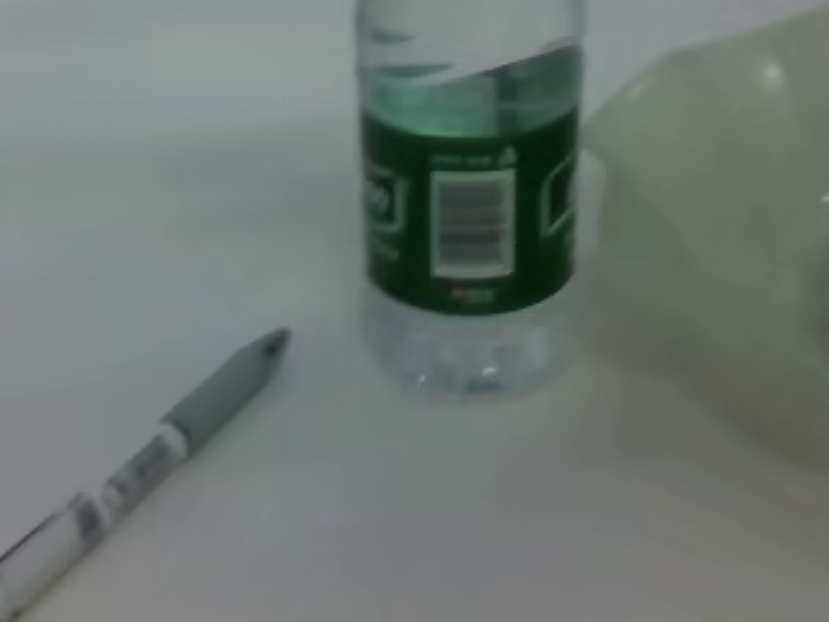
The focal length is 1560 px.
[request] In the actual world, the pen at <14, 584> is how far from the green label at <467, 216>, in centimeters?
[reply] 14.1 cm
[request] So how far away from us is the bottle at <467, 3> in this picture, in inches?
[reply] 15.2 in
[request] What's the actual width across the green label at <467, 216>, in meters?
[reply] 0.055 m
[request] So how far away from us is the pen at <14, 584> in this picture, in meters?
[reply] 0.363 m
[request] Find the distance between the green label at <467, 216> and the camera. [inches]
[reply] 15.8 in
